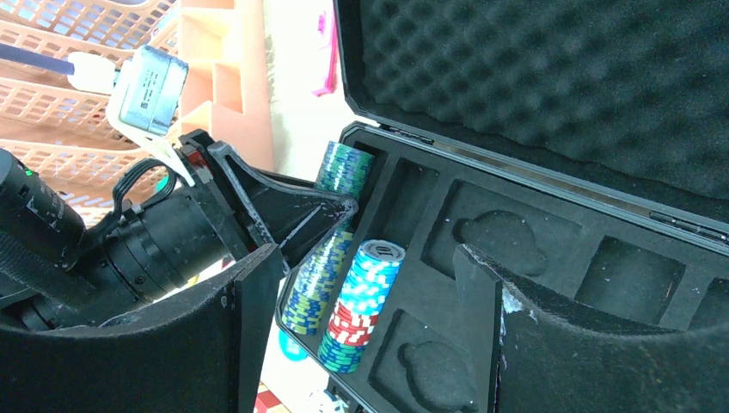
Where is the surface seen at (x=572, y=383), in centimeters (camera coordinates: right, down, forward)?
(3.5, 3.0, 6.5)

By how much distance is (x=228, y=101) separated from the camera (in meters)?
0.463

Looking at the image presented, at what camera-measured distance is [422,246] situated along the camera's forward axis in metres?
0.280

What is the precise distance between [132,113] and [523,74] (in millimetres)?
226

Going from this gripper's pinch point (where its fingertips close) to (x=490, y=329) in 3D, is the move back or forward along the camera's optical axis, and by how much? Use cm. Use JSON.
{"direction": "back", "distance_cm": 4.4}

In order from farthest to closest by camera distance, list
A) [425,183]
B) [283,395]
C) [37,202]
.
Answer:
1. [283,395]
2. [425,183]
3. [37,202]

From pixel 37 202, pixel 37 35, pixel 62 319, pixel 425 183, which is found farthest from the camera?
pixel 37 35

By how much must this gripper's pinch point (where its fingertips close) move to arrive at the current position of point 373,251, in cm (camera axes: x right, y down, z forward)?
(0.3, 1.6, 14.7)

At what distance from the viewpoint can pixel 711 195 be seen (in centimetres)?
19.2

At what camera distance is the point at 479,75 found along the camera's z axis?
0.832 feet

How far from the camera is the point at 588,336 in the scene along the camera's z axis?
6.0 cm

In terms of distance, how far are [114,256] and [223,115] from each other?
247mm

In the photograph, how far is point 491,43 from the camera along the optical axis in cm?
23.8

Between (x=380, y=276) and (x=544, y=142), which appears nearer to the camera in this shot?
(x=544, y=142)

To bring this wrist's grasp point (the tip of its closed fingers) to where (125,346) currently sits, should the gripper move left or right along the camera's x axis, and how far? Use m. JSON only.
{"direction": "left", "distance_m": 0.035}

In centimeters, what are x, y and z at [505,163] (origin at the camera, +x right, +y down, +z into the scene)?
(9.2, -3.4, 25.8)

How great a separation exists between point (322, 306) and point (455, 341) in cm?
12.2

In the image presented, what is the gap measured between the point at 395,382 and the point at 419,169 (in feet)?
0.560

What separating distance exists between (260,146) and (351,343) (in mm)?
274

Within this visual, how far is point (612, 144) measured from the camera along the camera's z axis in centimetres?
21.5

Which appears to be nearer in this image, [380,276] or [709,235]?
[709,235]

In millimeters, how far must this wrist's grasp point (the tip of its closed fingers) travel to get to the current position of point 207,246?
136

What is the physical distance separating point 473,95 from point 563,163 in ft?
0.250

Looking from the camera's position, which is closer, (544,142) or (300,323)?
(544,142)

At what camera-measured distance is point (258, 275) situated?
0.118 meters

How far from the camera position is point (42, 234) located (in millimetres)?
178

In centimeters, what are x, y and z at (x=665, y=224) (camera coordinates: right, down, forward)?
(16.0, 0.6, 20.0)
